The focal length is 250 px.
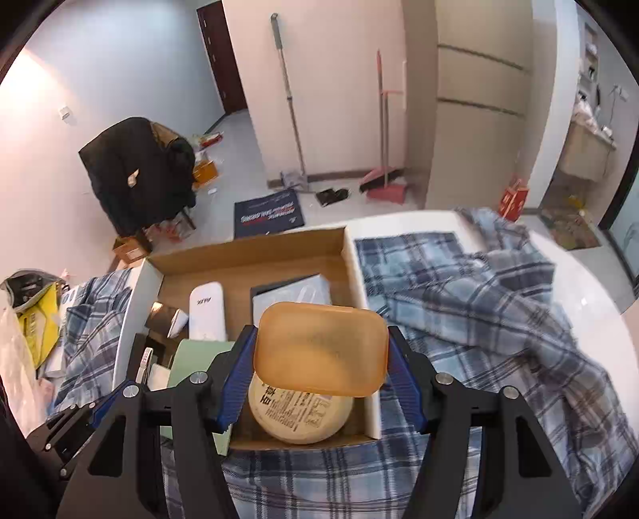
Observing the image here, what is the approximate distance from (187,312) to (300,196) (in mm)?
1418

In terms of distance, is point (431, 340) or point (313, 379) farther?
point (431, 340)

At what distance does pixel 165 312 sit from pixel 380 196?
141.5 centimetres

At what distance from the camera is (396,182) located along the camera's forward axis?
1.470m

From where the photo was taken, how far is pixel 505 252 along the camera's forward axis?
0.214 metres

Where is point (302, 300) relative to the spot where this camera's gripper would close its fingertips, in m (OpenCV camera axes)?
(-0.013, -0.010, 0.060)

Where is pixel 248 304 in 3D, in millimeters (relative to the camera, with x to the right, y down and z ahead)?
(-69, 37, 235)

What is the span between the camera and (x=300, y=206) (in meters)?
1.501

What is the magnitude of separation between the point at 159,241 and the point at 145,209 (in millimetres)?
503

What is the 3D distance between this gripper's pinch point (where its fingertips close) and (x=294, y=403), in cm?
5.4

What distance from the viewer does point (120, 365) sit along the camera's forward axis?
0.560ft

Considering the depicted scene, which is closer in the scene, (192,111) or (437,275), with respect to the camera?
(437,275)

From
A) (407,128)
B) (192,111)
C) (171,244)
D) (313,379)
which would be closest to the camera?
(313,379)

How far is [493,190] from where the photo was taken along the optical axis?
1082mm

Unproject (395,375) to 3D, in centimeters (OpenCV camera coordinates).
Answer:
(3.1, 4.4, 8.9)

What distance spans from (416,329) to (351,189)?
145.0 cm

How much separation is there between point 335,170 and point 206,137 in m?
2.113

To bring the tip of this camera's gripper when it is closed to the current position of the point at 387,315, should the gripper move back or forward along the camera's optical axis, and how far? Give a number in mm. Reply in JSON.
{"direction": "forward", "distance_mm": 88}

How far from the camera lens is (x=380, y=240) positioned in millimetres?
278

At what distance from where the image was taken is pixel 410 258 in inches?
9.81

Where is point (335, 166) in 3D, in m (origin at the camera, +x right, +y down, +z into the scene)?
(0.112, -0.666, 1.540)

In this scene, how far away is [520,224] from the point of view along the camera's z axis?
0.237 metres

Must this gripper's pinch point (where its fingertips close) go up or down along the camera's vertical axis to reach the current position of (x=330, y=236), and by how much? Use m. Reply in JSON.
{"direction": "up", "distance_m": 0.065}

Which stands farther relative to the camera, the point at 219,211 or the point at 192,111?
the point at 192,111

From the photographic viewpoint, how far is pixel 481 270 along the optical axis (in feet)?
0.704

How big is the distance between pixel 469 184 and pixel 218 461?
1.405m

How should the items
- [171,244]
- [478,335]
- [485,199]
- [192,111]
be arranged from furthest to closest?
1. [192,111]
2. [171,244]
3. [485,199]
4. [478,335]
